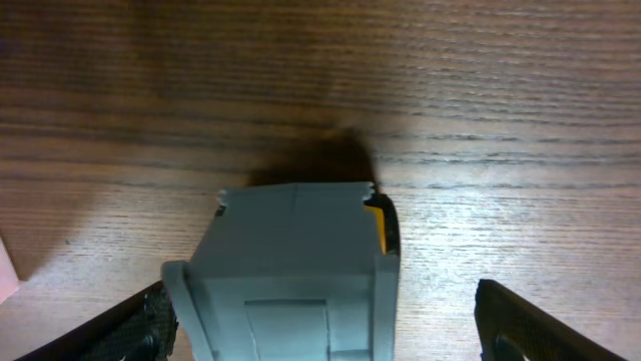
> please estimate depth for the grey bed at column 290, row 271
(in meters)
0.067
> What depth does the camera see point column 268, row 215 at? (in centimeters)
8.8
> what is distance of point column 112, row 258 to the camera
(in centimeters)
14.7
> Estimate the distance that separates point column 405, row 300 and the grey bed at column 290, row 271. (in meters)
0.108
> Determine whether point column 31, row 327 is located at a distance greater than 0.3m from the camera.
No
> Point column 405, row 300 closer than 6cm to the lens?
No
